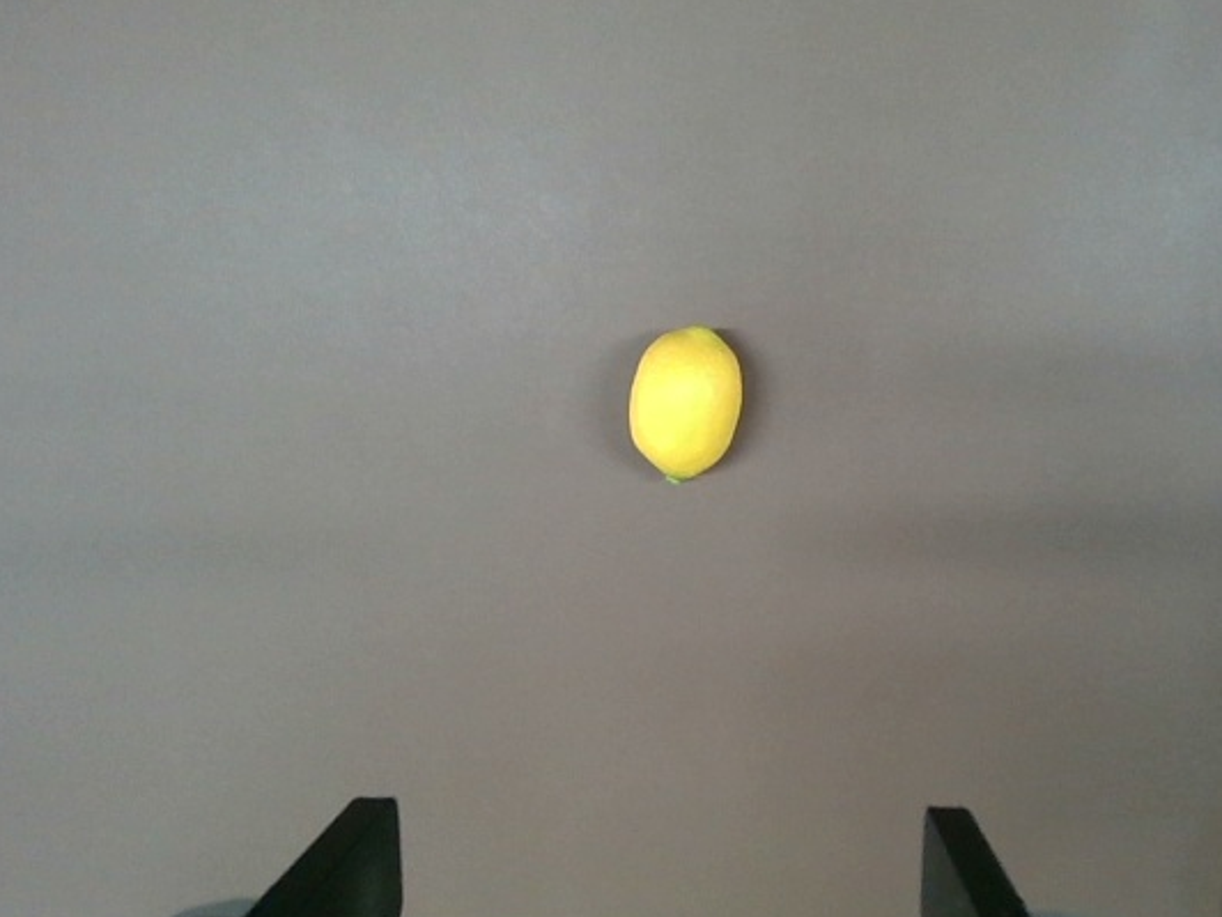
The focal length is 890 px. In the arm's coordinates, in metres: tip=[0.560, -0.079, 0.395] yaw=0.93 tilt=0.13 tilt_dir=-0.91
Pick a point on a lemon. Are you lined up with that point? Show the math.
Lemon: pixel (683, 403)
Going straight down, the gripper lands at: (724, 476)
Error right in the picture ≈ -0.019 m
Error up in the picture ≈ 0.051 m
Picture right, in the arm's axes = (cos(yaw), sin(yaw)) = (cos(0.93), sin(0.93)) = (0.598, 0.802)
Picture up, in the arm's axes = (-sin(yaw), cos(yaw)) = (-0.802, 0.598)
Move = error right * picture right + error up * picture up = -0.019 * (0.598, 0.802) + 0.051 * (-0.802, 0.598) = (-0.052, 0.015) m
Goal = tip + move = (0.560, -0.079) + (-0.052, 0.015) = (0.508, -0.064) m
Length of the move = sqrt((-0.052)^2 + 0.015^2) = 0.054 m
Lined up (within 0.02 m)? 0.054 >= 0.02, so no
